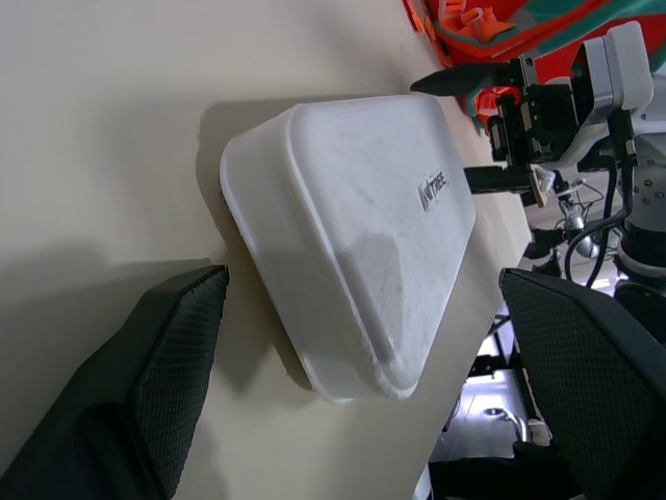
Q: Using depth, how far is pixel [417, 26] from pixel [623, 233], in cm? A rough figure will do. Reply in plain English.
A: 24 cm or so.
Q: Estimate the distance from the camera to pixel [46, 220]. Report lengths in cm. A rough figure will do. Reply in plain English.
A: That's 8 cm.
Q: Which is the more distant of pixel [623, 233] and pixel [641, 375]? Reply in plain English.
A: Pixel [623, 233], it's more distant.
Q: I need to know if pixel [402, 20] is closer than 10 cm to the camera. Write 1 for yes and 0 for no.
A: 0
Q: How far away does pixel [372, 172] sit from the point where this was shot, in cm? A rough figure will do. Reply in plain English.
A: It's 12 cm away.
Q: Which object lies further away from the lens, pixel [50, 286] or pixel [417, 26]? Reply in plain English.
A: Probably pixel [417, 26].
Q: Roughly how far is pixel [46, 220] from pixel [641, 375] in the actual scene, in cm? A rough figure will do. Reply in plain English.
A: 10 cm or so.
